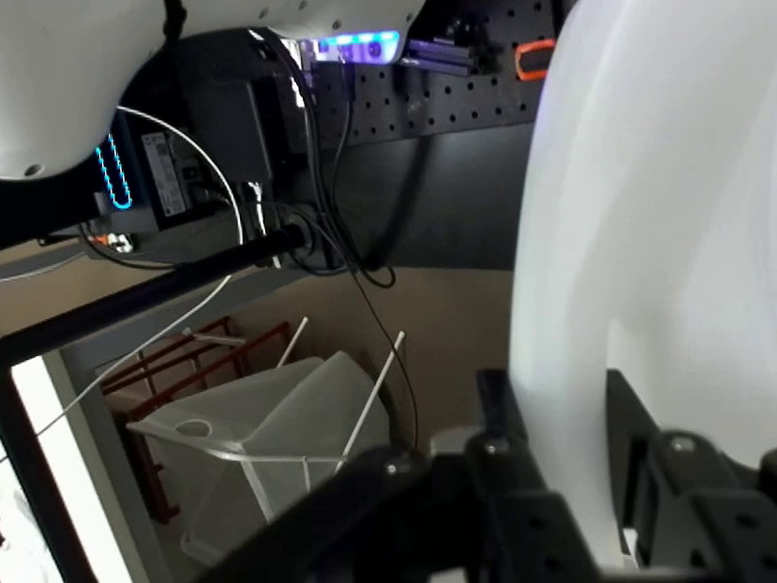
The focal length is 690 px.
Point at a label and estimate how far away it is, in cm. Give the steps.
Location: (156, 146)
Endpoints: (152, 133), (176, 214)
Size in pixels = √((176 − 152)² + (214 − 133)²) = 84 px
Physical size ≈ 10.0 cm
Depth = focal length × physical size ÷ size in pixels = 690 × 10.0 ÷ 84 = 82.1 cm
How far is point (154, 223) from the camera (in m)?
0.861
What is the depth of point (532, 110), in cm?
60.1
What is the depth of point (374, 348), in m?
1.948
